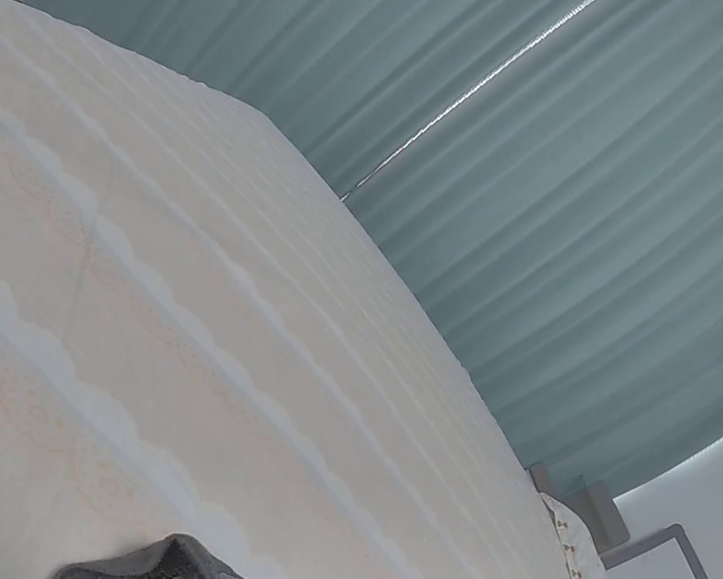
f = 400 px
Tell me: the surface at [237, 41] or the surface at [233, 278], which is nearer the camera?
Answer:
The surface at [233, 278]
the surface at [312, 568] further from lens than the surface at [418, 178]
Write 1 for yes and 0 for no.
Answer:
0
From the camera's point of view, is the surface at [521, 353] or the surface at [274, 198] farther away?
Answer:
The surface at [521, 353]
Camera distance of the surface at [118, 93]? Use mm. A rough figure will do.
Answer:
305 millimetres
I need the actual distance from the surface at [312, 568] to the surface at [418, 178], not the on-screen one. Use mm. A rough figure will do.
Answer:
1378 millimetres
Can you measure the surface at [274, 198] to the surface at [233, 278]? Use mm. A rough figure will do.
Answer:
276 millimetres
